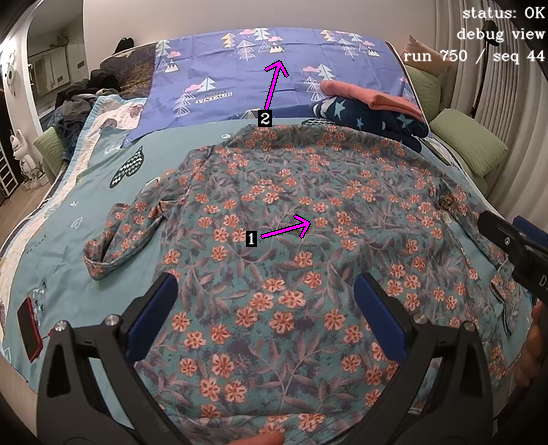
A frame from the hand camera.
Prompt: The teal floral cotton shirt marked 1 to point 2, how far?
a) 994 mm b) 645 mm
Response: a

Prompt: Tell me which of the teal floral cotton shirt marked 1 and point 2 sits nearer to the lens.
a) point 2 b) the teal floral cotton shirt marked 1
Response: b

